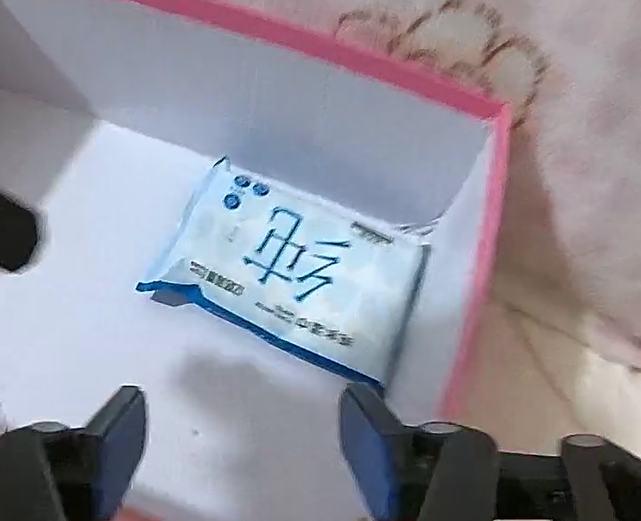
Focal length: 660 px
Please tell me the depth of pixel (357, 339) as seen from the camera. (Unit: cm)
33.8
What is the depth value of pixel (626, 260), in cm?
31.3
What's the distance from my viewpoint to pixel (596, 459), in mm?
89
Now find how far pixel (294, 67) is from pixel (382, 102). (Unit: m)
0.044
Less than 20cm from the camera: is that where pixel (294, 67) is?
no
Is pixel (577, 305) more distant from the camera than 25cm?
yes
